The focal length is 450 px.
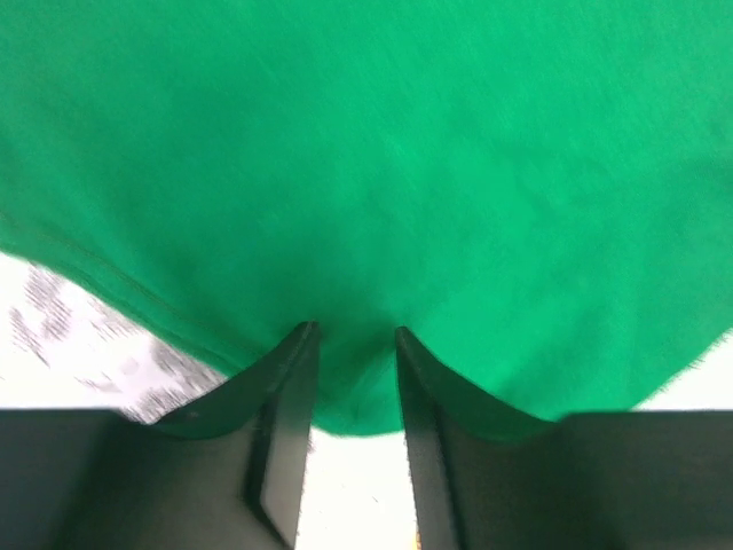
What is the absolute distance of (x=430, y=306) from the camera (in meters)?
0.16

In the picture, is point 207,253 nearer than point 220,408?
No

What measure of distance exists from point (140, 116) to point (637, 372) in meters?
0.20

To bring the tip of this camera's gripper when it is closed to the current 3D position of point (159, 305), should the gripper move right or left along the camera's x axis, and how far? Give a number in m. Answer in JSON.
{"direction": "left", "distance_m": 0.056}

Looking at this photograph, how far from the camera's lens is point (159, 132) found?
110 millimetres

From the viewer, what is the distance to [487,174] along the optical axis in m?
0.14

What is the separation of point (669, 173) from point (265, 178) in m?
0.13

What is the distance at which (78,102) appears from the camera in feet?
0.34

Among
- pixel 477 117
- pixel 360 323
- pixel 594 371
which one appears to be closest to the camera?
pixel 477 117

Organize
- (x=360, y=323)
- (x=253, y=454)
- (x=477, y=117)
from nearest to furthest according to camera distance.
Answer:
(x=253, y=454) < (x=477, y=117) < (x=360, y=323)

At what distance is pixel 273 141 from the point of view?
4.61 inches

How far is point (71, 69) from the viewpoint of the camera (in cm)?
9.9

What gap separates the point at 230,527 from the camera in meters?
0.06

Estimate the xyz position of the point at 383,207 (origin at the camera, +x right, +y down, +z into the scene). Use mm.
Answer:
(8, -21, 133)

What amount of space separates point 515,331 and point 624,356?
0.157 feet

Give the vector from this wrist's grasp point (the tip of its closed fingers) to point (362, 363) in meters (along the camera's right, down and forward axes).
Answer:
(0.003, 0.012, 0.009)

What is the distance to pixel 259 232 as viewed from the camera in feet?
0.42

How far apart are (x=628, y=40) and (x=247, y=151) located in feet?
0.36

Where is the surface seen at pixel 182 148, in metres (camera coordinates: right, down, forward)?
(-0.044, -0.033, 0.113)

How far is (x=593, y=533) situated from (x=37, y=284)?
0.14 metres

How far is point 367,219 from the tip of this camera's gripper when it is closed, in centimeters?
3.9

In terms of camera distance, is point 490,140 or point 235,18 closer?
point 235,18

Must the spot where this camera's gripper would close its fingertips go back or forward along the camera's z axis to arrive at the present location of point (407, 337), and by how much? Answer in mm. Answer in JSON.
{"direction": "back", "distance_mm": 20}

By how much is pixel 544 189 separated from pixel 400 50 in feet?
0.21

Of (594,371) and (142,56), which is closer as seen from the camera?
(142,56)

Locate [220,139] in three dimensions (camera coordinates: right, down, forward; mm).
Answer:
(-35, -36, 114)

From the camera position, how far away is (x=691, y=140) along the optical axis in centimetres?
14.4
